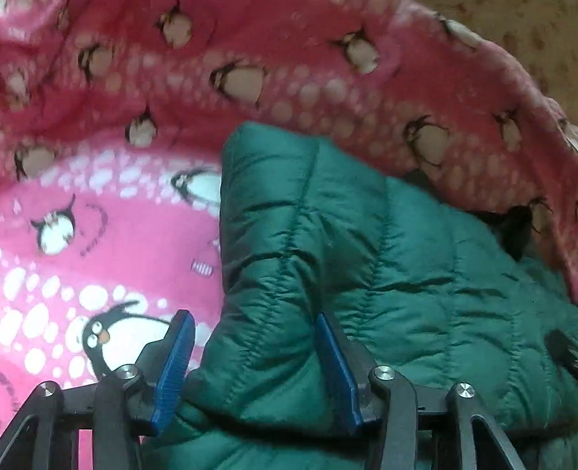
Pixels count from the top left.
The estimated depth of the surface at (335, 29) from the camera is 221 mm.
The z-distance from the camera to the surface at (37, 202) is 168 mm.
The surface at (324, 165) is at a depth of 151 mm.
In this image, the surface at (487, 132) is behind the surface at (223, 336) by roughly 138 mm.
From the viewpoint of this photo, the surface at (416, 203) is 165 mm away.
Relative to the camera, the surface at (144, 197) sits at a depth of 192 mm.
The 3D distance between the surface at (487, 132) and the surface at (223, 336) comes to 313 mm.
